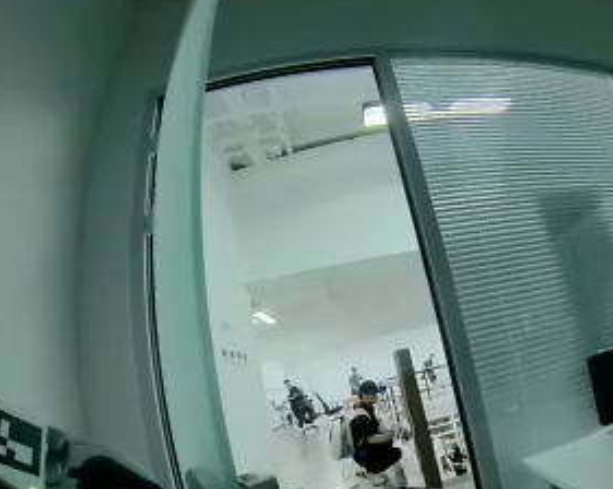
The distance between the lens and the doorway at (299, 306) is 9.3 feet.
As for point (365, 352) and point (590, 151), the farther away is point (365, 352).
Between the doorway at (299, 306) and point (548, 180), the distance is 7.3 feet.
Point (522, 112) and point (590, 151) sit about 1.1 feet from each other.
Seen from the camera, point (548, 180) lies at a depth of 3.2 feet.
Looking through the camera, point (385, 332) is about 8.7 feet away.
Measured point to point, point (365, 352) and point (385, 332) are 0.8 feet apart.
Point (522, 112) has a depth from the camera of 3.6 feet.
